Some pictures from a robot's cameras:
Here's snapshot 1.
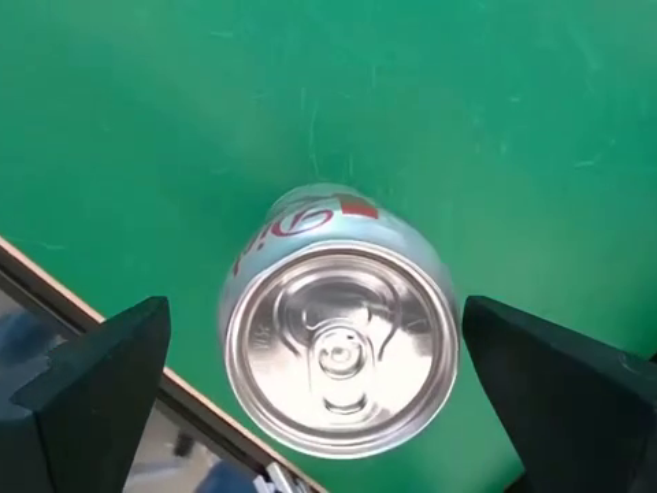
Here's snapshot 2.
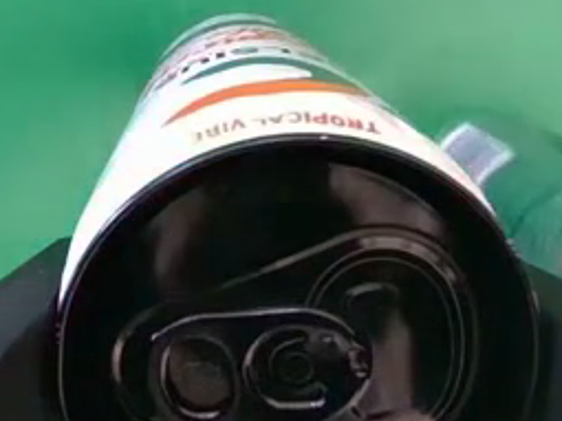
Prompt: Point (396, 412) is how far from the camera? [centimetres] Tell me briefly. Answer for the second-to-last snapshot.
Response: Point (396, 412) has a depth from the camera of 11.3 cm.

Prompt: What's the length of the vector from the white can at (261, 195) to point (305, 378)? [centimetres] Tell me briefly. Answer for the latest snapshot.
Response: Point (305, 378) lies at a distance from the white can at (261, 195) of about 2.1 cm.

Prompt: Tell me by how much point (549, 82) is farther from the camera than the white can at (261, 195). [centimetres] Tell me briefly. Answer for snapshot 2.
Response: From the camera, point (549, 82) is more distant than the white can at (261, 195) by 18.4 cm.

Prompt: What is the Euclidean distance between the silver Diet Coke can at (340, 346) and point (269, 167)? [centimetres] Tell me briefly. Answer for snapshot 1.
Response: The silver Diet Coke can at (340, 346) and point (269, 167) sit about 13.5 cm from each other.

